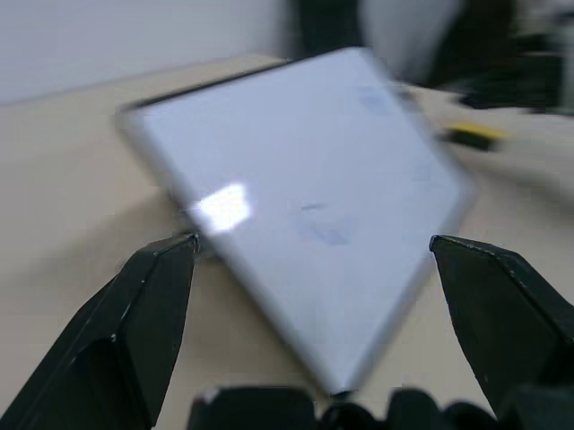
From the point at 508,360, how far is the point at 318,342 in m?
0.13

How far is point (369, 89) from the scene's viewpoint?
1.066 ft

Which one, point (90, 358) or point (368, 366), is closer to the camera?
point (90, 358)

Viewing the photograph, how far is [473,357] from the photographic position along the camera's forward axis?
82 millimetres

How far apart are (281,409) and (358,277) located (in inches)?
7.08

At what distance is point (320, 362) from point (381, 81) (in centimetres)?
27.0

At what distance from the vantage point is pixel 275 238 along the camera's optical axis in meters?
0.21

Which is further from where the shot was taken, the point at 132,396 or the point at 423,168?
the point at 423,168

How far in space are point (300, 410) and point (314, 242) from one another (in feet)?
0.55

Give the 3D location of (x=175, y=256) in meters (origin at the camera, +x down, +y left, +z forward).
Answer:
(0.009, 0.027, 0.084)

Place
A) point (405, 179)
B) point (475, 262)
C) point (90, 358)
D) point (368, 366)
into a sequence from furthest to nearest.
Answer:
point (405, 179), point (368, 366), point (475, 262), point (90, 358)

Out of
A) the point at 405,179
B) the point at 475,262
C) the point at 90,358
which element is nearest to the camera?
the point at 90,358

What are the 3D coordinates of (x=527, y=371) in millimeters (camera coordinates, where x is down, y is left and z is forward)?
(29, -45, 65)

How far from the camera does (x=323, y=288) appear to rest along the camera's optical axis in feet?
0.68

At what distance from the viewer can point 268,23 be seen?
2.833ft

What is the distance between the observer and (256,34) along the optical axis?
0.85 m

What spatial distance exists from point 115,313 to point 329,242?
0.17 meters

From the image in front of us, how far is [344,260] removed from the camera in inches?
8.89

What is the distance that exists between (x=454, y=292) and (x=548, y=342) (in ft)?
0.10

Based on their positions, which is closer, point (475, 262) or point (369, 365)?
point (475, 262)

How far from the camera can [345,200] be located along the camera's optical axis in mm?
249

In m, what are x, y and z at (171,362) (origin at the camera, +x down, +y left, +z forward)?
(0.033, 0.026, 0.079)

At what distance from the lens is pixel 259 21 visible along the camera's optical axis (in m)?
0.84
